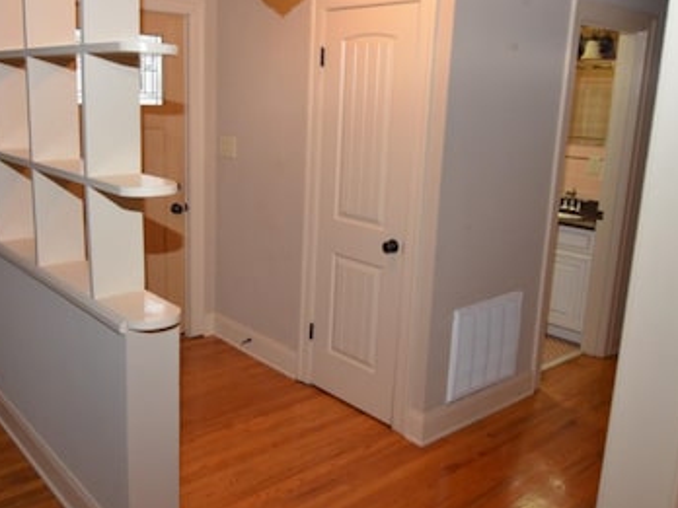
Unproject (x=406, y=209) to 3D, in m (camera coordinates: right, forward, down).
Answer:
(0.30, 2.96, -0.21)

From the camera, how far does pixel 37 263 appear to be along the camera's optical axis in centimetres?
238

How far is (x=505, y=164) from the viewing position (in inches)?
122

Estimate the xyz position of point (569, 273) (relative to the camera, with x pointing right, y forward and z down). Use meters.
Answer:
(1.52, 4.42, 0.12)

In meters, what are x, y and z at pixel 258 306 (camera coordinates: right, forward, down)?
(-0.50, 3.90, 0.32)

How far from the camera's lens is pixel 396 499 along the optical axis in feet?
8.88

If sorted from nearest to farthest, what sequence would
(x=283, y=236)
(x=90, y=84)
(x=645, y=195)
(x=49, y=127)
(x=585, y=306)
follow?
1. (x=645, y=195)
2. (x=90, y=84)
3. (x=49, y=127)
4. (x=283, y=236)
5. (x=585, y=306)

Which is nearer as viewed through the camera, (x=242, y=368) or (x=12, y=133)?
(x=12, y=133)

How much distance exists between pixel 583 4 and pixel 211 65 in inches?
82.8

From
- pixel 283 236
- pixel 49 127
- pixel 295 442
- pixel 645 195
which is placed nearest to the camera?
pixel 645 195

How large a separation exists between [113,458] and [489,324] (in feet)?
6.33

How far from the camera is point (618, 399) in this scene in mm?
1600

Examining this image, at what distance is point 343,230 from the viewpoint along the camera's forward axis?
129 inches

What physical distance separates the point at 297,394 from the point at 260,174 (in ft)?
4.18

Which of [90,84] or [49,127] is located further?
[49,127]

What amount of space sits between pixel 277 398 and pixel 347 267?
82 centimetres

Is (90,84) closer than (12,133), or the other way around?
(90,84)

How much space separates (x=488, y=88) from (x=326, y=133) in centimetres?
83

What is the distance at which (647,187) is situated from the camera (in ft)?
4.86

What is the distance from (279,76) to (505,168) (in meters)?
1.31

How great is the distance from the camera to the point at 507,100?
9.85 ft

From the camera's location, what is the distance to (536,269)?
3483mm

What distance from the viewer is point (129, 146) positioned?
6.49ft
